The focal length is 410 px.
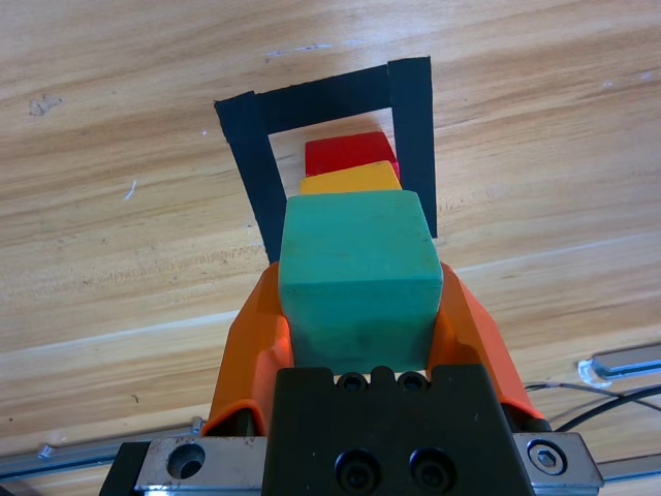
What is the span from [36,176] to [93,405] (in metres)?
0.198

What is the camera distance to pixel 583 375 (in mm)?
330

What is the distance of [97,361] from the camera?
0.288 meters

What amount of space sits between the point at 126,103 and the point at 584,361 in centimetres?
36.5

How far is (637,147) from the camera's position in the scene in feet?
0.714

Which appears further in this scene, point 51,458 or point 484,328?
point 51,458

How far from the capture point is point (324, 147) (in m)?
0.196

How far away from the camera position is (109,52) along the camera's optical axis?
176 millimetres

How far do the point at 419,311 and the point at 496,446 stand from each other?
0.154 feet

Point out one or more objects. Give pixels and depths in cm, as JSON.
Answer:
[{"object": "red cube", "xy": [348, 152], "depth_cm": 18.9}, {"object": "green cube", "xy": [356, 277], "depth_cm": 10.3}, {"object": "black-tape rectangular block", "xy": [321, 98], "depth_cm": 19.3}, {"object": "yellow cube", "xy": [350, 181], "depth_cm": 16.2}]

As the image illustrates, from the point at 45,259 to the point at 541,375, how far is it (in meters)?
0.367

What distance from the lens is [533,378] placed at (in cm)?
33.3

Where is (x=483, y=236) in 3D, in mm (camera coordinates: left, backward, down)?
(-94, -246, -9)

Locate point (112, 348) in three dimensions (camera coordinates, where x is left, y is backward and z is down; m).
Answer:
(0.152, -0.282, 0.068)

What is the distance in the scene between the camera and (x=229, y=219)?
0.749ft

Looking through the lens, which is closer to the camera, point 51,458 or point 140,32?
point 140,32

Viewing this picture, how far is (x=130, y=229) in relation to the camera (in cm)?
22.8

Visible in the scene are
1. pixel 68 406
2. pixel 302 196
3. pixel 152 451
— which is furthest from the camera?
pixel 68 406
